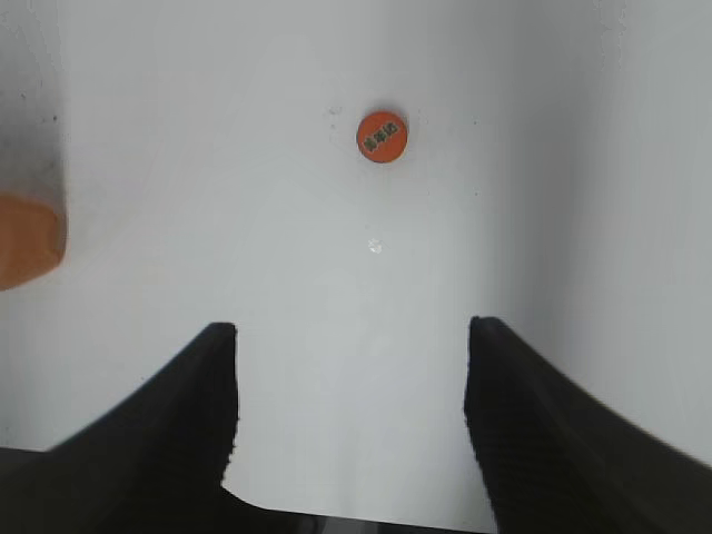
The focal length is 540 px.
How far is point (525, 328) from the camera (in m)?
0.317
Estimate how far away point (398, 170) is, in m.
0.311
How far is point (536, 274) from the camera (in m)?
0.311
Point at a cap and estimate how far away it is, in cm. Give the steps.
Pixel: (381, 136)
Opposite edges: (382, 110), (382, 162)
Apparent span = 162 − 110 = 52 px
True span ≈ 2.8 cm
Distance from the camera = focal length × true span / apparent span = 540 × 2.8 / 52 = 29.1 cm
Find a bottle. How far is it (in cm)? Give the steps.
Pixel: (28, 238)
Opposite edges: (32, 199), (32, 279)
Apparent span = 279 − 199 = 80 px
True span ≈ 4.9 cm
Distance from the camera = focal length × true span / apparent span = 540 × 4.9 / 80 = 33.1 cm
